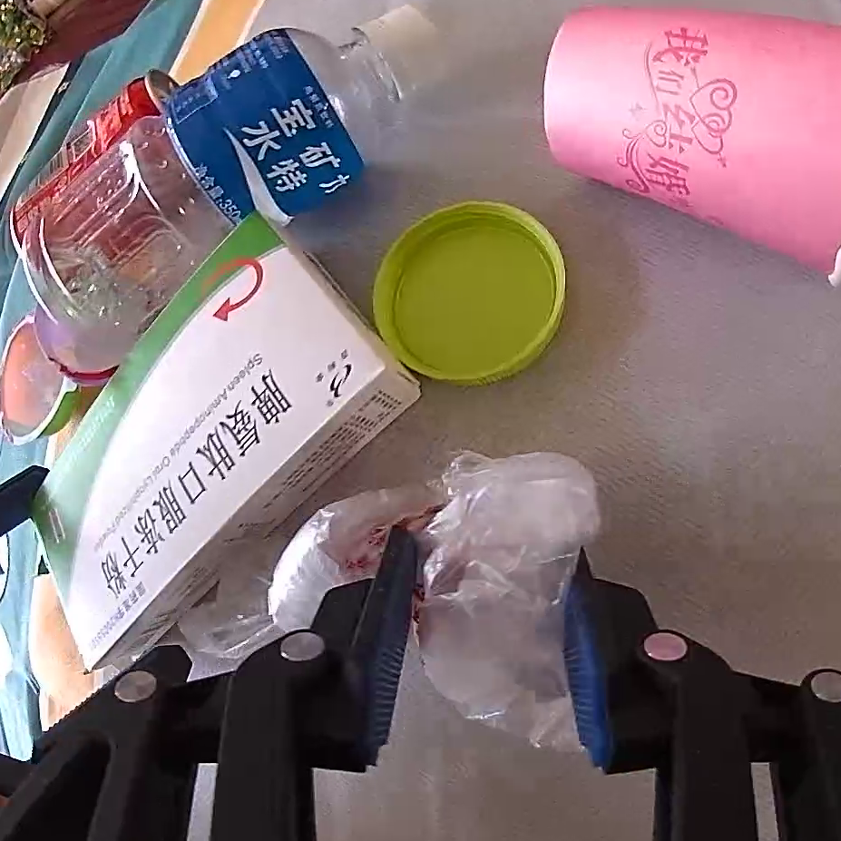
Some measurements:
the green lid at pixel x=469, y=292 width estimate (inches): 2.3
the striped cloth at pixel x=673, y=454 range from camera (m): 0.141
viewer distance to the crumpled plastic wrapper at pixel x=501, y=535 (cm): 11.0
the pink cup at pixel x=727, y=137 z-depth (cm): 10.5
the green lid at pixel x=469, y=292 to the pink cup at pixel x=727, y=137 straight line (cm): 8.5
